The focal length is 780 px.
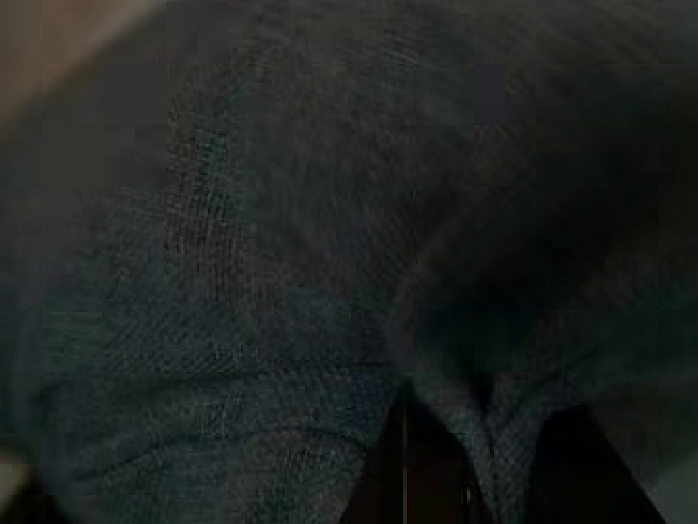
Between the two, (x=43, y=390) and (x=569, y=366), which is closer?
(x=569, y=366)

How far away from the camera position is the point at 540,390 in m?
0.082

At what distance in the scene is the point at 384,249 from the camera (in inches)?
4.24

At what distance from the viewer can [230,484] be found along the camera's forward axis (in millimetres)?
109

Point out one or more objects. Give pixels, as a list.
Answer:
- soft grey fabric pillow [432,203]

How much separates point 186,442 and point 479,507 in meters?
0.056

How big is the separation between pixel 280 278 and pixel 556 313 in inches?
1.67

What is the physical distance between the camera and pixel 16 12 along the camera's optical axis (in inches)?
35.17

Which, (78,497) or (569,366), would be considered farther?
(78,497)

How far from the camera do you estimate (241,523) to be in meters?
0.108

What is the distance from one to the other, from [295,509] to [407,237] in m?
0.039

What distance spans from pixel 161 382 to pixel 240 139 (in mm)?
41

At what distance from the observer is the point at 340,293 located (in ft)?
0.358

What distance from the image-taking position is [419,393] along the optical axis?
0.083 m

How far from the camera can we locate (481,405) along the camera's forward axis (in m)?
0.080

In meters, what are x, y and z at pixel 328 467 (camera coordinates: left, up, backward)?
(0.002, -0.026, -0.098)

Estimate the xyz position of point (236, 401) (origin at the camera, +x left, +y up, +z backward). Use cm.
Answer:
(1.6, -2.0, -11.2)
